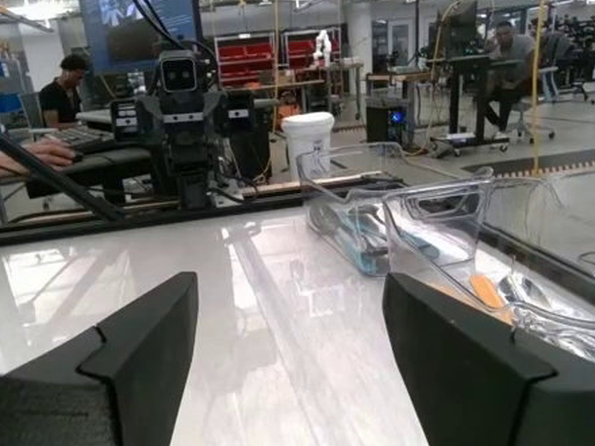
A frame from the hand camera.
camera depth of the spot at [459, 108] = 487 cm.
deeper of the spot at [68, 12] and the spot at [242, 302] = The spot at [68, 12].
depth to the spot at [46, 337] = 43 cm.
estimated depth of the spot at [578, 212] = 306 cm.
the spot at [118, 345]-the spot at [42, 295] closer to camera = The spot at [118, 345].
